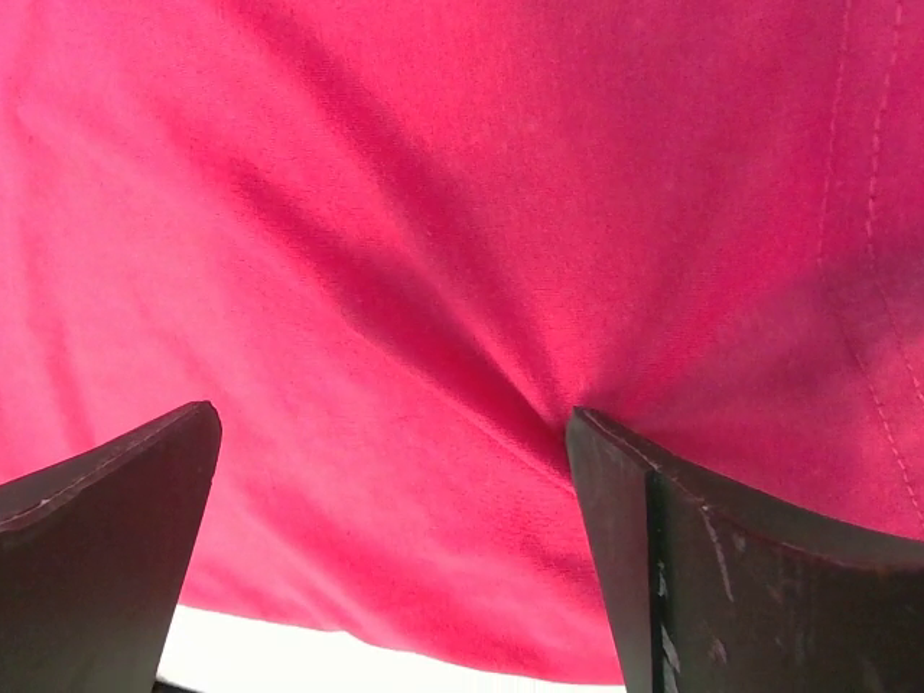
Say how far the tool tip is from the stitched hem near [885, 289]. 10.1 cm.
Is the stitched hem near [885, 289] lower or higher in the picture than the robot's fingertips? Higher.
